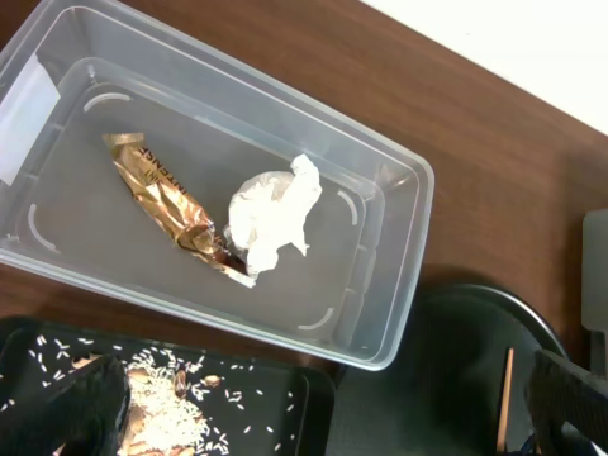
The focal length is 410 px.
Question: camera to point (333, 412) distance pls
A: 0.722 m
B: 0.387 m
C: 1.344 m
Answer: B

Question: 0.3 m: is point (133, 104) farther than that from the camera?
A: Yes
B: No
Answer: A

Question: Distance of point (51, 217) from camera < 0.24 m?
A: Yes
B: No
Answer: B

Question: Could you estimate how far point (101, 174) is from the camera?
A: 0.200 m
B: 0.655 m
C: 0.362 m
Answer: C

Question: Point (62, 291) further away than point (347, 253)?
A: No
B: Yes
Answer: A

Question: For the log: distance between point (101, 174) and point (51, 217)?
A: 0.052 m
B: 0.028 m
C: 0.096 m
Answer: A

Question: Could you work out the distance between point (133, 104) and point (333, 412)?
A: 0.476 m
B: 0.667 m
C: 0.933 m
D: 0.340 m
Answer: D

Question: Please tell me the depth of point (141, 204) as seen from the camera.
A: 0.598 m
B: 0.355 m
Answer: B

